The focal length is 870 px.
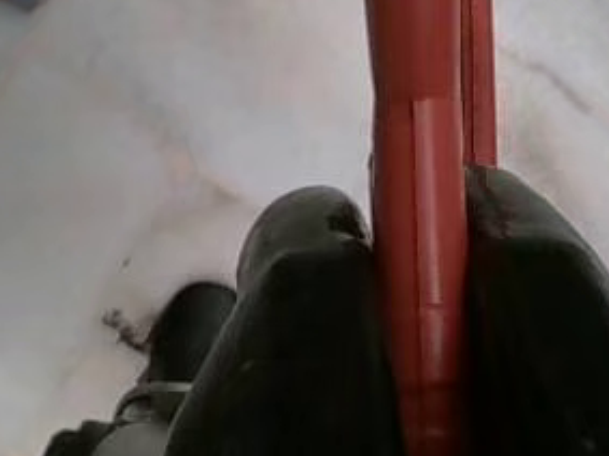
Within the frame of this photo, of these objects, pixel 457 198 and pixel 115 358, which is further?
pixel 115 358

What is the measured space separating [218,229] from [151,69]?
126mm

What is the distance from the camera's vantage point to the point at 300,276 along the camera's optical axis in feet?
0.228

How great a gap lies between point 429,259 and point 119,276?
1.864 feet

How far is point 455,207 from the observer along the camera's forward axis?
0.240 feet

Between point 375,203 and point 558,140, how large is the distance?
1.996 feet

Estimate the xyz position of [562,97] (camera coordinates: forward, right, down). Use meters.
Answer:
(0.653, 0.191, -0.097)

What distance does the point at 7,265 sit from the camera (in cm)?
61.6

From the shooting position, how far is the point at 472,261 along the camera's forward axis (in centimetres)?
7.4

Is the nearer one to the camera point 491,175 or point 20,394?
point 491,175

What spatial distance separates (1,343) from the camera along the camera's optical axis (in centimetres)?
61.5

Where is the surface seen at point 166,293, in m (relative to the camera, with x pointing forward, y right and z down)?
(0.623, -0.098, 0.047)

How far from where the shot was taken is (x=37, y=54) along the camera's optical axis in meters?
0.622

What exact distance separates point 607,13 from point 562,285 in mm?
645

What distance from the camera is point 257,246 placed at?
0.084 m

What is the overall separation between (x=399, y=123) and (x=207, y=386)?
2.7 cm

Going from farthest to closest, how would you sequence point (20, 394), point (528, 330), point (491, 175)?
point (20, 394)
point (491, 175)
point (528, 330)

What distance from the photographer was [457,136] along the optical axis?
75 millimetres

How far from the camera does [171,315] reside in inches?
24.19

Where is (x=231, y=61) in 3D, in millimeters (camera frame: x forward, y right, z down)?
(632, -53, -122)

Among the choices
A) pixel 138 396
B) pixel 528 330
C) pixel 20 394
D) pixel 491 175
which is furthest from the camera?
pixel 20 394

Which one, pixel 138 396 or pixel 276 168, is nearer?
pixel 138 396

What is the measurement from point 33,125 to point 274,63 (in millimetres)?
181
